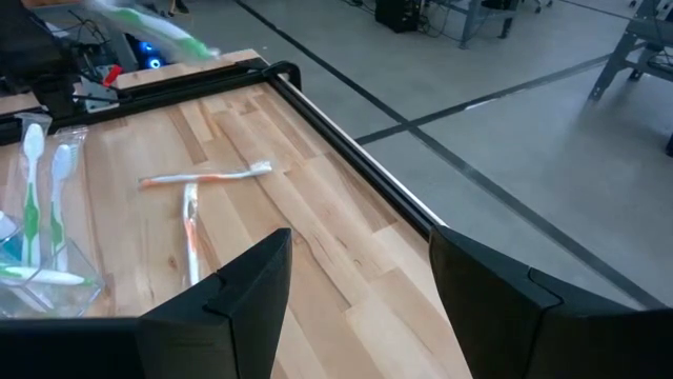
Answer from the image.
To reach the toothbrush at (34, 141), the hand has to go left.
For the fingertips to be even with the toothbrush at (34, 141), the arm must advance 21.0 centimetres.
